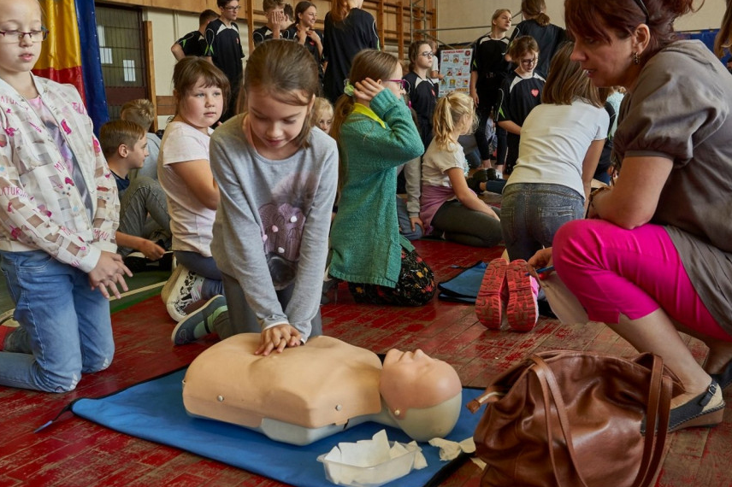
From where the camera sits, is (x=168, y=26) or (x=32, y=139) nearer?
(x=32, y=139)

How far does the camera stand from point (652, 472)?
4.66 ft

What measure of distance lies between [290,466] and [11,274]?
42.3 inches

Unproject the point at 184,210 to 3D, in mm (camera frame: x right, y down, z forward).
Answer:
(-726, -132, 2845)

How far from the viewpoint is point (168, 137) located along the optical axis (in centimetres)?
278

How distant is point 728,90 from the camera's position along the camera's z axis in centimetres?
165

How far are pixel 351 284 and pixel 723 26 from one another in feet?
6.18

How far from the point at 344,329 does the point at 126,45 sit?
20.6 feet

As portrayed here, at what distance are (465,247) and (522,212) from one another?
133 centimetres

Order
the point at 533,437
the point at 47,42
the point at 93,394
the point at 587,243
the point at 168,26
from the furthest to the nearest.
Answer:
the point at 168,26 → the point at 47,42 → the point at 93,394 → the point at 587,243 → the point at 533,437

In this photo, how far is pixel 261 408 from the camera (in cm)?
177

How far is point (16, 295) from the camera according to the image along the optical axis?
215 cm

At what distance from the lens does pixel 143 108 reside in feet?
14.1

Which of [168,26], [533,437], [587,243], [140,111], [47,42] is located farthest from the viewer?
[168,26]

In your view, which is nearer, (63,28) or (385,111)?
(385,111)

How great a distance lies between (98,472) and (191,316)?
3.05 ft

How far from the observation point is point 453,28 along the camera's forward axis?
41.8 feet

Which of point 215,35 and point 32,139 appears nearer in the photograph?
point 32,139

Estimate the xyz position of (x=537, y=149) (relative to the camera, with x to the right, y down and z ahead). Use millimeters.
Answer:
(704, -388, 2899)

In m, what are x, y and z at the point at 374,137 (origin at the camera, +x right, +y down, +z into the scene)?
(0.04, -0.42, 2.85)

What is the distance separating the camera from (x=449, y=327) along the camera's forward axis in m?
2.74

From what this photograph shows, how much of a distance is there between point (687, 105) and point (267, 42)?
108cm

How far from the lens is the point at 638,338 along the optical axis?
5.86ft
